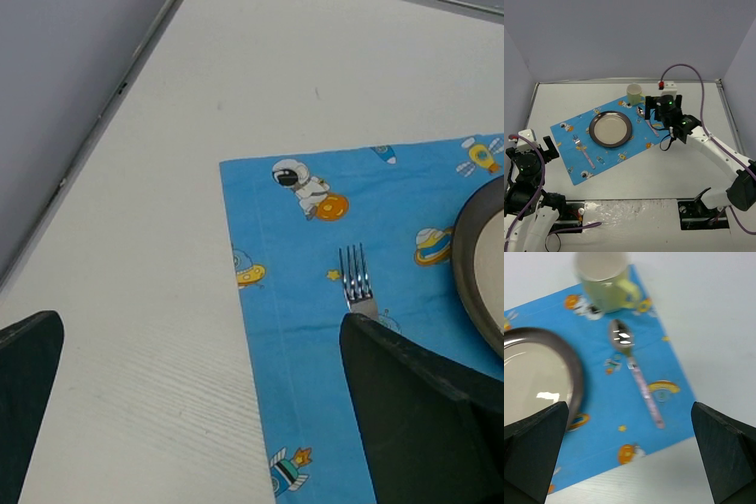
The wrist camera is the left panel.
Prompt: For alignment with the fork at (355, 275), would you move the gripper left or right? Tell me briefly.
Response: Confirmed: right.

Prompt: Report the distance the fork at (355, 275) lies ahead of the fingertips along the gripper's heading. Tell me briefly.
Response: 17 cm from the fingertips.

